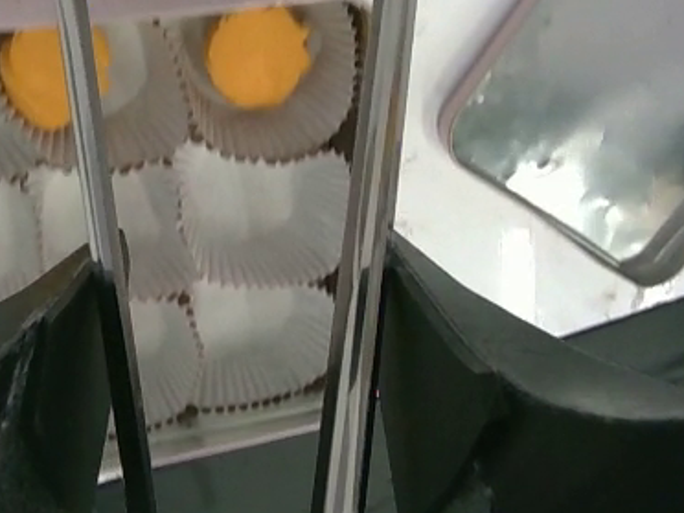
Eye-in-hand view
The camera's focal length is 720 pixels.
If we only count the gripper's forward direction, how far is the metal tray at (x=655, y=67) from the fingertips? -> About 17.1 centimeters
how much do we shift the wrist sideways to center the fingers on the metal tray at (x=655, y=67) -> 19.6 centimeters right
